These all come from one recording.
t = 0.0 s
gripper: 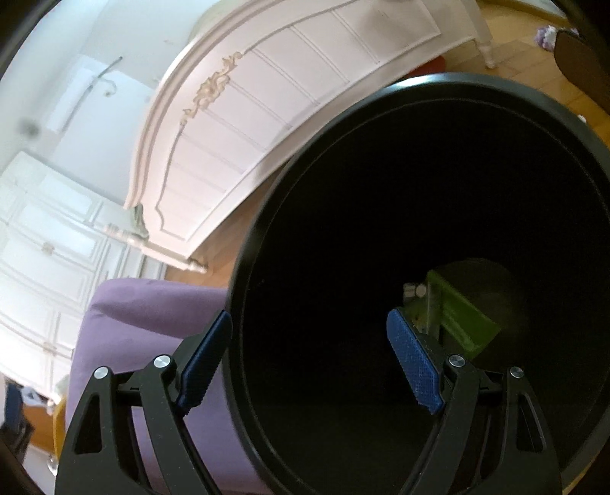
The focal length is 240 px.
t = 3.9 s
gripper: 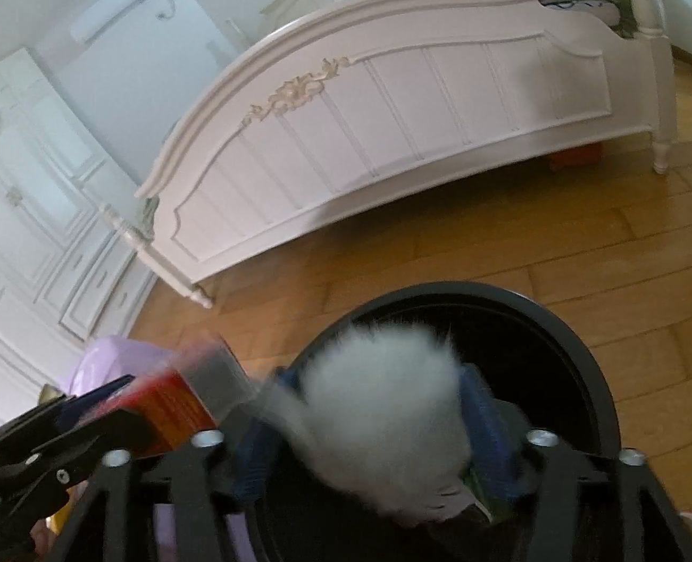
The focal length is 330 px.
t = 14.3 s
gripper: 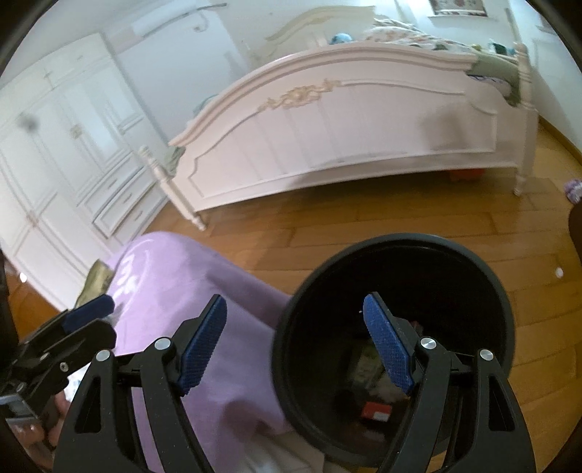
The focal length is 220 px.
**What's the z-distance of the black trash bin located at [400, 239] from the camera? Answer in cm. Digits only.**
27.1

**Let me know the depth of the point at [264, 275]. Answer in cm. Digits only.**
96.6

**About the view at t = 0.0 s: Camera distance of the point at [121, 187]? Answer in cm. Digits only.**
202.7

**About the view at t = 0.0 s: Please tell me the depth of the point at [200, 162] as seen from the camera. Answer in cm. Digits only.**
80.3

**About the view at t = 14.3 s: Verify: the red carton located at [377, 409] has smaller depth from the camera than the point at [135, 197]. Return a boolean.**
True

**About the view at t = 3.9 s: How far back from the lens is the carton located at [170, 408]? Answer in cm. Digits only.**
10.3

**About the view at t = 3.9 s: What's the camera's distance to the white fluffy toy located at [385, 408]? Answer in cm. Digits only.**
10.3

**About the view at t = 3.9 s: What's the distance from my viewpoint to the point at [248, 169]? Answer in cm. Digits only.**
90.8

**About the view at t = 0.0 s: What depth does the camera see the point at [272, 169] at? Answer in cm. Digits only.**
89.7

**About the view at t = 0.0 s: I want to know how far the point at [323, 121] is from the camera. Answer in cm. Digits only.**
74.6

